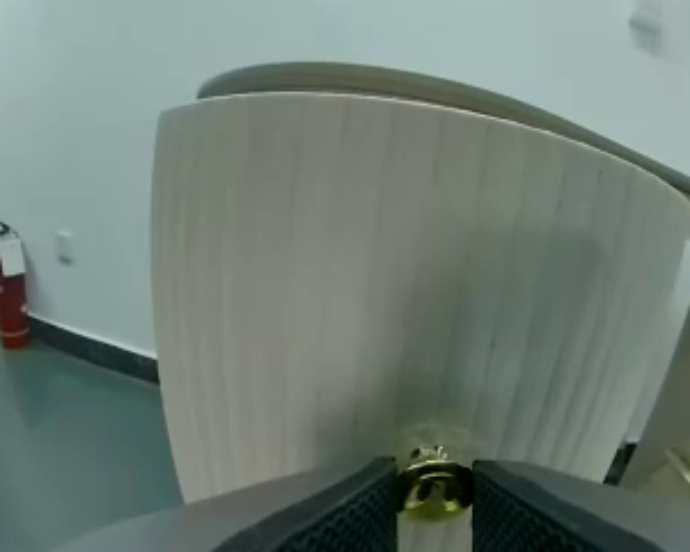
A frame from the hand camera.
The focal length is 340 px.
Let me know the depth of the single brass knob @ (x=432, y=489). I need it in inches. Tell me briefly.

The single brass knob @ (x=432, y=489) sits about 3.5 inches away.

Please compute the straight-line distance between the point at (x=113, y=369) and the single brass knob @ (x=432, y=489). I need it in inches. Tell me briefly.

I get 56.3 inches.

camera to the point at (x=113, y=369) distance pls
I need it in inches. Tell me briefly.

Roughly 46.7 inches from the viewpoint.

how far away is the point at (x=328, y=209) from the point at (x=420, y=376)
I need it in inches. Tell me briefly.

Looks like 2.3 inches.

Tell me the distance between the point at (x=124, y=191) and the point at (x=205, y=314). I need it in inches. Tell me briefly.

Close to 44.8 inches.

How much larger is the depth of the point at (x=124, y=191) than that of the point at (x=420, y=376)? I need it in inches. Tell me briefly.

I'd say 36.4 inches.

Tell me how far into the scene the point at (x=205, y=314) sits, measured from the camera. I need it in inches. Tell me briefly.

The camera is 4.9 inches from the point at (x=205, y=314).

